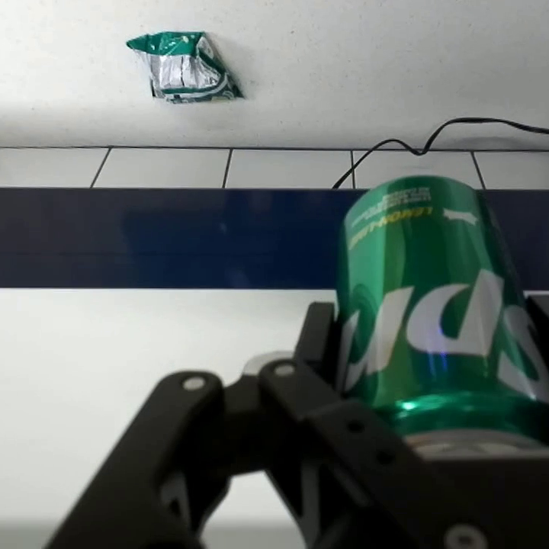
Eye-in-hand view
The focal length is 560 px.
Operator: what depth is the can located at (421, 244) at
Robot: Its depth is about 153 mm.
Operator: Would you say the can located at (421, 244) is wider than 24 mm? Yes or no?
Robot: Yes
